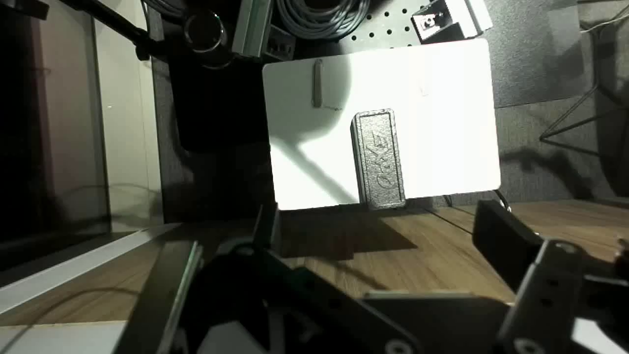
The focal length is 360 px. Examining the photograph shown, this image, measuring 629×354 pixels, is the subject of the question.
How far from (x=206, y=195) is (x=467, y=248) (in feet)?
3.10

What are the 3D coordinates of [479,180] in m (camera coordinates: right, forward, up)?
(0.215, 0.469, -0.003)

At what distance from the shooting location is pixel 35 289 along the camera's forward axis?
70.5cm

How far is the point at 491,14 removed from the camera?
0.52 m

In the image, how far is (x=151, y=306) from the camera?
8.8 centimetres

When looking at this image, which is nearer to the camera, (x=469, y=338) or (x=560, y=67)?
(x=469, y=338)

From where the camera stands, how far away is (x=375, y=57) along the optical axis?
0.48 metres

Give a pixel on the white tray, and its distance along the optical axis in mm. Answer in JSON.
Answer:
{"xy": [452, 158], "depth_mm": 473}

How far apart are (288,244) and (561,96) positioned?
654mm

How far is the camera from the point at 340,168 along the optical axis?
1.591ft

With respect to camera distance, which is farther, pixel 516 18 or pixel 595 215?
pixel 595 215

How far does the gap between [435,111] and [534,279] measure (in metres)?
0.41

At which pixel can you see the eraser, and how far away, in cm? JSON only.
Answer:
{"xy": [380, 160], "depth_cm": 46.4}

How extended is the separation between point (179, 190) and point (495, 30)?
118.5cm

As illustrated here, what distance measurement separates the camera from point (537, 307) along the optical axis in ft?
0.27

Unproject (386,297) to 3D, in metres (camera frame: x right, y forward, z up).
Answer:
(0.019, 0.097, -0.032)

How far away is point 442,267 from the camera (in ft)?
2.23

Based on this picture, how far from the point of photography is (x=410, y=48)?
1.572 ft

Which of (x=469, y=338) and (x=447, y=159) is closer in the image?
(x=469, y=338)
